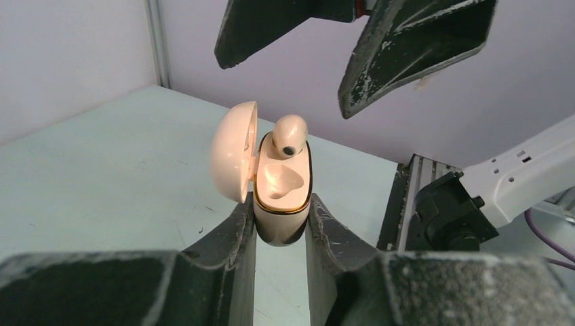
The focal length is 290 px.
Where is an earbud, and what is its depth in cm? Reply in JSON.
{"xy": [290, 130], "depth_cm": 12.1}
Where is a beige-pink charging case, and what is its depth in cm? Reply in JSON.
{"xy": [280, 176], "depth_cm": 11.7}
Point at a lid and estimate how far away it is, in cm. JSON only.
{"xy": [232, 159], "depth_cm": 10.0}
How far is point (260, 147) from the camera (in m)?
0.125
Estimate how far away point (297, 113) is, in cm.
74.2
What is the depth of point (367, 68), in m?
0.108
